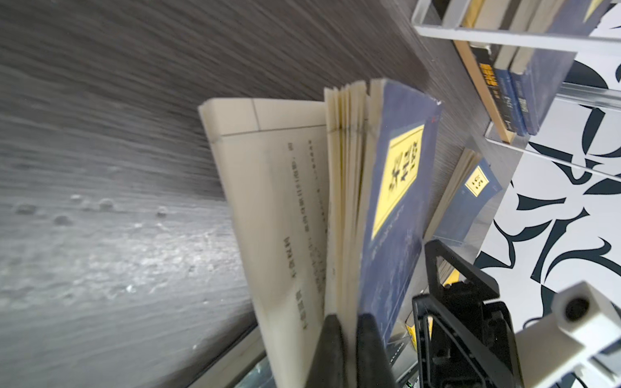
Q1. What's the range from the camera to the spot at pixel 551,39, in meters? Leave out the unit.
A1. 0.116

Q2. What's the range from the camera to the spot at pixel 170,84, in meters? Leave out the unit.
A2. 0.107

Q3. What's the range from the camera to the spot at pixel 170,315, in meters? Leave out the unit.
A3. 0.150

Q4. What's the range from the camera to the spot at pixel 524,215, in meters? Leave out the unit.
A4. 0.698

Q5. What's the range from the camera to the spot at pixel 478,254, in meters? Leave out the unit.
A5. 0.717

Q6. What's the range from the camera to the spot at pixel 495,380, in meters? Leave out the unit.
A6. 0.174

